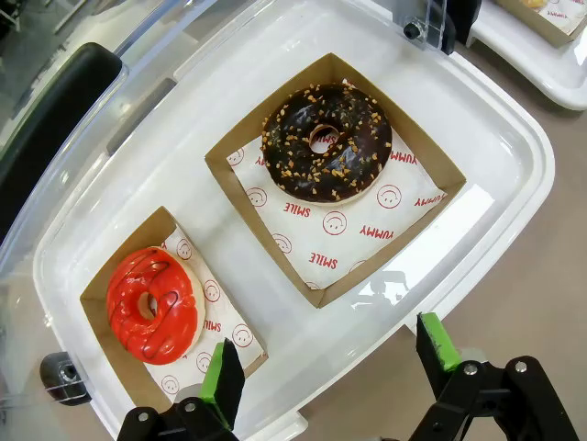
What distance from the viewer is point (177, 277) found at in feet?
0.77

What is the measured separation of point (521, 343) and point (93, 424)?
0.42 m

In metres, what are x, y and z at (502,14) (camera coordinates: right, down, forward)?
(0.195, -0.196, 0.219)

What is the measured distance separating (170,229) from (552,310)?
317 millimetres

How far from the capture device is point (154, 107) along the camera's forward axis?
28.9 centimetres

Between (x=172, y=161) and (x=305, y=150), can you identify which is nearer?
(x=305, y=150)

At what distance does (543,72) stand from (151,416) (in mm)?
335

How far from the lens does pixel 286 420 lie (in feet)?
0.69

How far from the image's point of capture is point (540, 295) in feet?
0.67

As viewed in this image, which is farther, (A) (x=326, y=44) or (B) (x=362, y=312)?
(A) (x=326, y=44)

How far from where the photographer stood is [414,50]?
238mm

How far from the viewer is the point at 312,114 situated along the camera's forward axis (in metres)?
0.23

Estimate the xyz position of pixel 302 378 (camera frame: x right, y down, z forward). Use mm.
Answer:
(7, 111, 225)

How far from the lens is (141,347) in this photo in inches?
9.19

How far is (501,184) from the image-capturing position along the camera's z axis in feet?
0.71

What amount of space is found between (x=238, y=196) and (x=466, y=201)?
0.17 m

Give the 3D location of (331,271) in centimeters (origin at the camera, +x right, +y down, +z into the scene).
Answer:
(2.8, 3.4, 23.8)

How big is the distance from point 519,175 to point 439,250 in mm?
88

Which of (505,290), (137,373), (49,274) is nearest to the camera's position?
(505,290)

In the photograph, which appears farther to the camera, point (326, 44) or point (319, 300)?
point (326, 44)

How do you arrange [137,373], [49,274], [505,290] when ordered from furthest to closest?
[49,274]
[137,373]
[505,290]

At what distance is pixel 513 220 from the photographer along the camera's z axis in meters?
0.20

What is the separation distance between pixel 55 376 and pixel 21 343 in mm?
159
